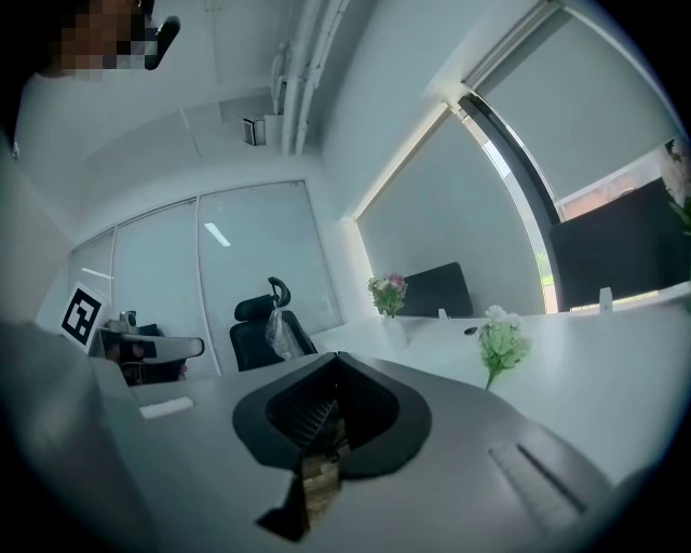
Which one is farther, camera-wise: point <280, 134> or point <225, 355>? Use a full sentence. Seen from the camera, of point <280, 134> and point <225, 355> the further one is point <280, 134>.
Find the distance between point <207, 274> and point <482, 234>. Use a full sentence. The distance from point <207, 274> to point <482, 234> is 6.2 ft.
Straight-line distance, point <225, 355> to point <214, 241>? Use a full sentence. The distance of point <225, 355> from point <214, 241> is about 3.3 ft.
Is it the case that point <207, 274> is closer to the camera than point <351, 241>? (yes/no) yes
